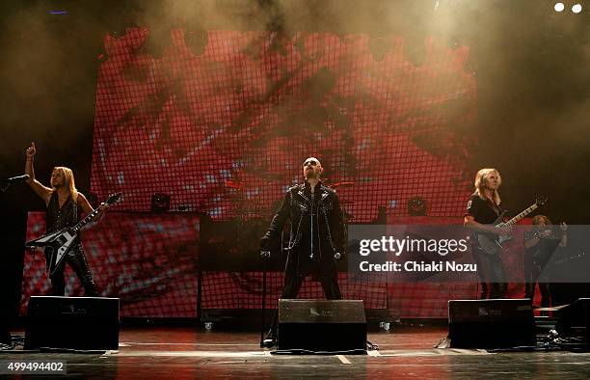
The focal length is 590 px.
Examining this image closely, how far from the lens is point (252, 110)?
7.69 meters

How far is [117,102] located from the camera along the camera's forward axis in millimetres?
7586

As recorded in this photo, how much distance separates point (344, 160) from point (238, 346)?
127 inches

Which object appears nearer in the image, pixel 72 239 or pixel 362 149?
pixel 72 239

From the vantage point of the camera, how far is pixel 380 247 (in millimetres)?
7355

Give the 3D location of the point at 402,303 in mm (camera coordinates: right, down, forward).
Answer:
(1352, 1425, 7402)

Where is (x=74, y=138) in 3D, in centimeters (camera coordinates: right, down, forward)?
(-285, -67, 761)

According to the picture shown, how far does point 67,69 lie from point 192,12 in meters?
1.77

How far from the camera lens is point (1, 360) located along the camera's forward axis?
3652 mm

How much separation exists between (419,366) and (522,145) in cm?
528

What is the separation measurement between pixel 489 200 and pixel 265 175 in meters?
3.15

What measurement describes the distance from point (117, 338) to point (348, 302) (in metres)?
1.75

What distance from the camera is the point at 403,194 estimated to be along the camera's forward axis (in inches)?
298

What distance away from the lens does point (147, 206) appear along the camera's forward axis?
7.61 metres

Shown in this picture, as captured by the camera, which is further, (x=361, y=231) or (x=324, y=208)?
(x=361, y=231)

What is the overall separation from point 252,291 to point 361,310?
3.25 meters

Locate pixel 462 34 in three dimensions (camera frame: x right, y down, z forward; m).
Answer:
(2.18, -2.03, 7.66)

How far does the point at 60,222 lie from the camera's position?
559 cm

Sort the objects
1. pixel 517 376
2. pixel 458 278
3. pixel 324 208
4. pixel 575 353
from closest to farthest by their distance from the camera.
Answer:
1. pixel 517 376
2. pixel 575 353
3. pixel 324 208
4. pixel 458 278

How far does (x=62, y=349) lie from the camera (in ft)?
13.9

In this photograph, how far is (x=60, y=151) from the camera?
24.9 ft

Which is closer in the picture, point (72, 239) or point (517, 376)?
point (517, 376)

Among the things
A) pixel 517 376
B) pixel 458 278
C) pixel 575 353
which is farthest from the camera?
pixel 458 278
